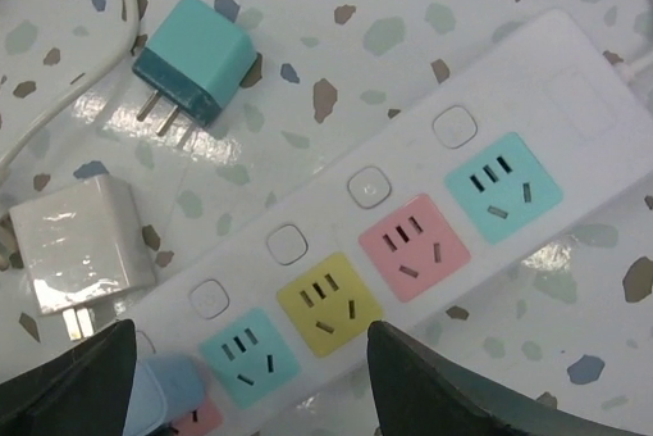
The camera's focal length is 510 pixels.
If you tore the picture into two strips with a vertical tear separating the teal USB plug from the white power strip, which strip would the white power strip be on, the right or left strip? right
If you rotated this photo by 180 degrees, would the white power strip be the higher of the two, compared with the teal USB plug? yes
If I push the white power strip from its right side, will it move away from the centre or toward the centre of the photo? toward the centre
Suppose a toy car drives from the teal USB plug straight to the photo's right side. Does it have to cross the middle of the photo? yes
